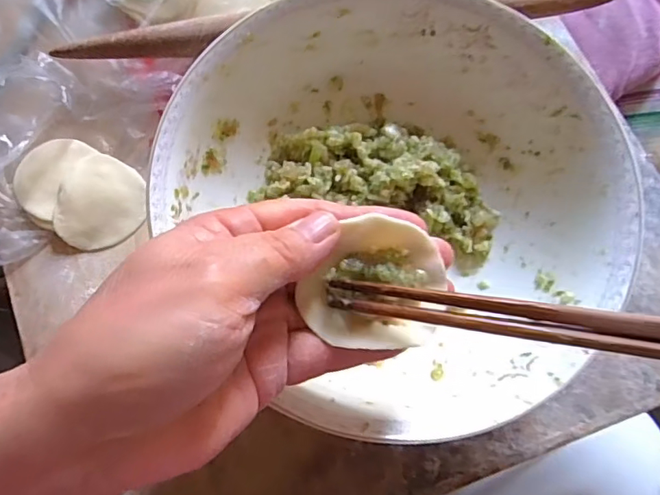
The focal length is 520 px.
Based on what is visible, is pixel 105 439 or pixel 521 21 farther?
pixel 521 21

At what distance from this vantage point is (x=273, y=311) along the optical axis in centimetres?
19.8

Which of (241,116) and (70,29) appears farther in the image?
(70,29)

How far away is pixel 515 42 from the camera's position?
0.283m

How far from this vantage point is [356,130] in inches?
11.83

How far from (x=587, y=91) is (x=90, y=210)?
27.0 centimetres

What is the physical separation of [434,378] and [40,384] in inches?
7.01

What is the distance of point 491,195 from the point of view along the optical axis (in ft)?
1.019

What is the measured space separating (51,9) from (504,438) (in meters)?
0.377

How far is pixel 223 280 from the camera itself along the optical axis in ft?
0.498

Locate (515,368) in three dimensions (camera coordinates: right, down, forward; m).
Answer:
(0.079, 0.053, 0.248)

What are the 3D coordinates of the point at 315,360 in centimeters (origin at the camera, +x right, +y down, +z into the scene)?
(-0.7, 4.2, 19.7)

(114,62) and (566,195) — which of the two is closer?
(566,195)

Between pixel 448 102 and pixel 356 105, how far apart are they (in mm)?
52

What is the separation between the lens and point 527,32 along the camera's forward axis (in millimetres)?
280

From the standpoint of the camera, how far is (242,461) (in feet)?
0.888

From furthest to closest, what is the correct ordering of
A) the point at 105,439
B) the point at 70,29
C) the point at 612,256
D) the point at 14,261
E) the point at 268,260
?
the point at 70,29
the point at 14,261
the point at 612,256
the point at 268,260
the point at 105,439

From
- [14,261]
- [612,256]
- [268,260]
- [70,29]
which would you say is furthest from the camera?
[70,29]

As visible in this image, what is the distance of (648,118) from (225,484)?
0.404 m

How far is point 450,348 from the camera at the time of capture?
27.5 cm

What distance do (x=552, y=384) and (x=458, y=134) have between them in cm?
14.9

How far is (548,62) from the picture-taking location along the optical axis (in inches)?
11.01

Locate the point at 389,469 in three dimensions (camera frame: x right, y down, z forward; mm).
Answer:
(29, 116, 285)
